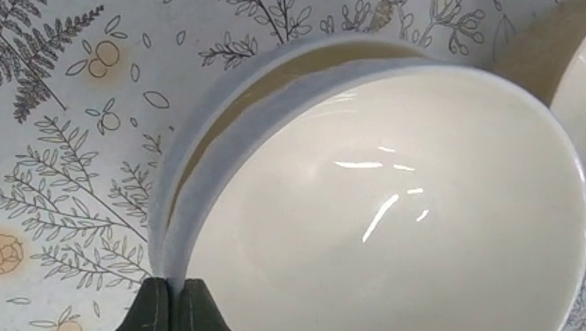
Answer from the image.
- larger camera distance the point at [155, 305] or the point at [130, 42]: point at [130, 42]
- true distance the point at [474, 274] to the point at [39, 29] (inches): 6.3
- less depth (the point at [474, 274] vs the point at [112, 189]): point at [474, 274]
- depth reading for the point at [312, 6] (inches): 9.4
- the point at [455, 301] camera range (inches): 7.5
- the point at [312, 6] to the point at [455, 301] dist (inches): 4.8
